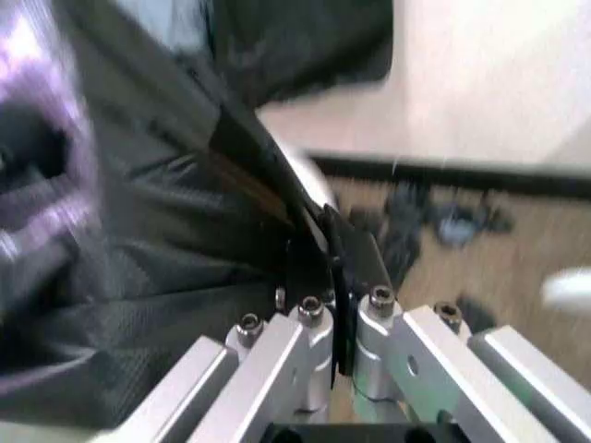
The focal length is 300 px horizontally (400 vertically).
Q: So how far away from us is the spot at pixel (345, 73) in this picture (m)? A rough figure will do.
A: 0.37 metres
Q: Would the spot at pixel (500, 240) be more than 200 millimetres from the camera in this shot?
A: yes
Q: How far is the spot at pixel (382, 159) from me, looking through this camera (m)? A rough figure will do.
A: 0.54 metres
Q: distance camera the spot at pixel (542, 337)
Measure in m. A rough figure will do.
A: 0.40 metres
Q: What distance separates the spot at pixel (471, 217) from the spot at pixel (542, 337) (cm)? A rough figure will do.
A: 16 centimetres
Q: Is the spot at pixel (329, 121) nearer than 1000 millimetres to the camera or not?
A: yes
